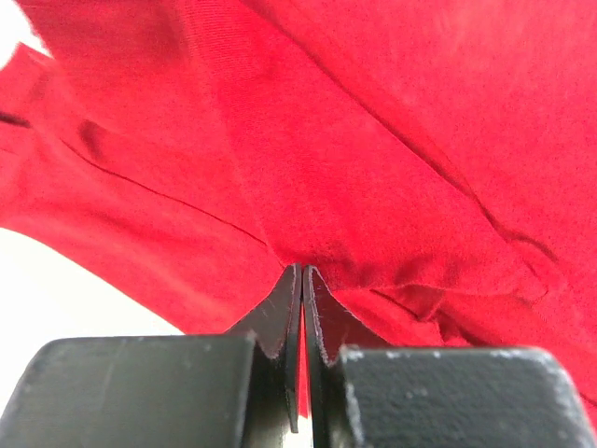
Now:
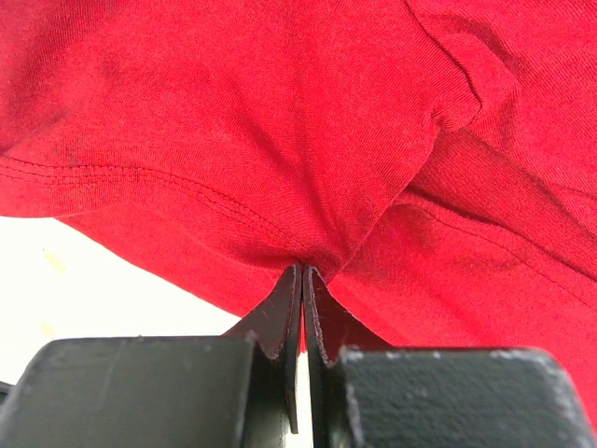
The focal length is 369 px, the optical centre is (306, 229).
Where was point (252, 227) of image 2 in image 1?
hidden
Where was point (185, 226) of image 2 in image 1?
hidden
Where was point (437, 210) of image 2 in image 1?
hidden
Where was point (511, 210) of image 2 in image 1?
hidden
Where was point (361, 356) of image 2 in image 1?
on the gripper
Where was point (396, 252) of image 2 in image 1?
hidden
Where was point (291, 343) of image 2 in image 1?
on the gripper
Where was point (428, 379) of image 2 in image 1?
on the gripper
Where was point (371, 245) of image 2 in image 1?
hidden
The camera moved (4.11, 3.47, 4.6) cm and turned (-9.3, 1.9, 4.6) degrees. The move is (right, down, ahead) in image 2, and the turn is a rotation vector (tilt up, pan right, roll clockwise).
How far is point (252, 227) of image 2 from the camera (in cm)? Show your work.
Same point in image 1: hidden, so can't triangulate
Depth ≈ 14.9 cm
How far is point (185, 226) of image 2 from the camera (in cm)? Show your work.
Same point in image 1: hidden, so can't triangulate
Depth ≈ 15.6 cm
